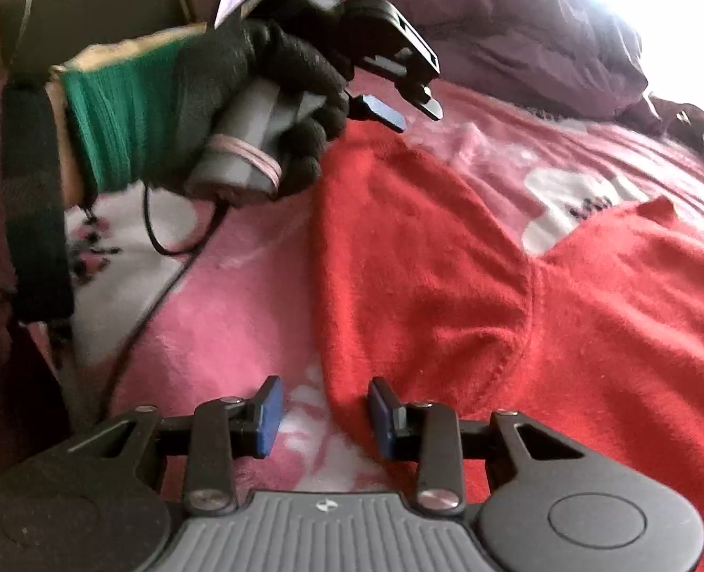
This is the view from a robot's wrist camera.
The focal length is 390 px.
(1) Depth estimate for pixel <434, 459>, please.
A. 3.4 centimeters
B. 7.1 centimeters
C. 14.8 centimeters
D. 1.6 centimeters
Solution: B.
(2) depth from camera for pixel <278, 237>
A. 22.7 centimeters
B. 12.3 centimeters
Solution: A.
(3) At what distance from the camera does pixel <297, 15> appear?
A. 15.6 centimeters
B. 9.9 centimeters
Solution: A.
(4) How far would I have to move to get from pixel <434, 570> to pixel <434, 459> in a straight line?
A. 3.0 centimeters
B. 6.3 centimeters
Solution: A.
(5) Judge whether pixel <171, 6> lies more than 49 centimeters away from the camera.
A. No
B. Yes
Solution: B.
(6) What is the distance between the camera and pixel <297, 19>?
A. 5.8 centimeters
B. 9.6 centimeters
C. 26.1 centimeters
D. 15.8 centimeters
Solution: D.
